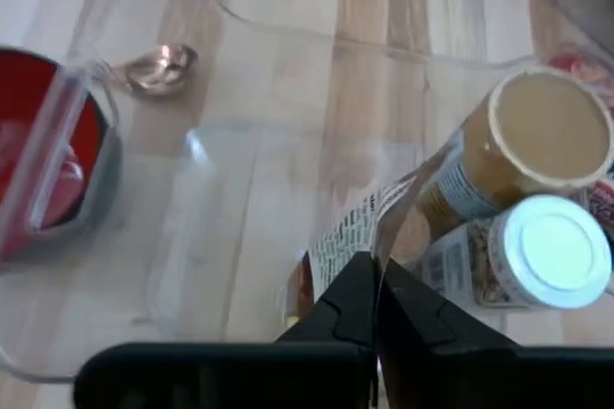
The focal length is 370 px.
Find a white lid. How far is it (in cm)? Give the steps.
Position in the image: (557, 251)
Edges: (538, 196), (575, 307)
Size in the image = sqrt((575 - 538)^2 + (307 - 196)^2) = 117 px
Physical size: about 4.4 cm
Distance = focal length * physical size / size in the image = 370 * 4.4 / 117 = 13.9 cm
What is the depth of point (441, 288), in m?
0.194
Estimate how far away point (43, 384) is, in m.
0.201
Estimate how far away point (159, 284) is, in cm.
22.4
